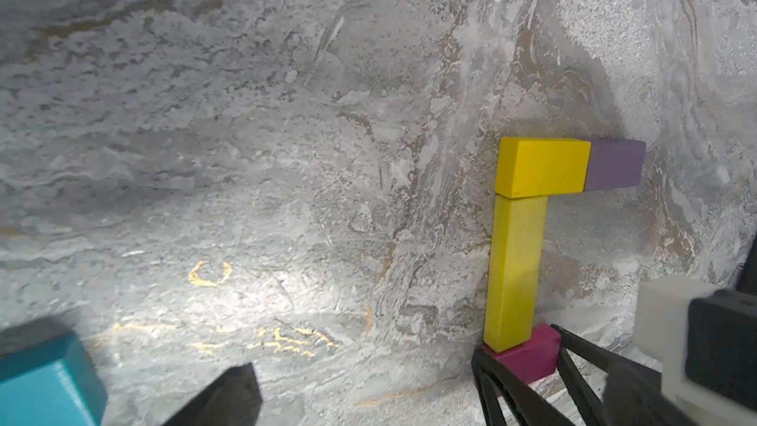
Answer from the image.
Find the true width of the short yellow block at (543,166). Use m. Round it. 0.03 meters.
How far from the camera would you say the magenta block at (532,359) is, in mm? 235 millimeters.
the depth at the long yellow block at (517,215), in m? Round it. 0.20 meters.
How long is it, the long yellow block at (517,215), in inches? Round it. 3 inches.
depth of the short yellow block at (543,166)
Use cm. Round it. 20 centimeters.
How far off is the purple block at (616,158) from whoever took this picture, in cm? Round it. 24 centimeters.
